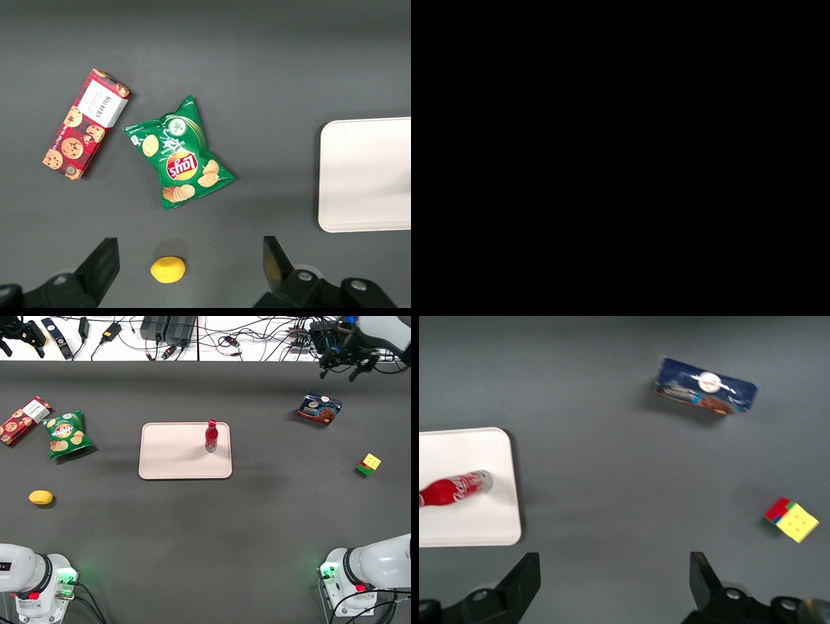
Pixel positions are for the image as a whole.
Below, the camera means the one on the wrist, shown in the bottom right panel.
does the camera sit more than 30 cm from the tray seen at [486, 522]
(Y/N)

Y.

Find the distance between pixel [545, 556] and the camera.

59 cm.

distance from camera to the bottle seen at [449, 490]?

46 cm.

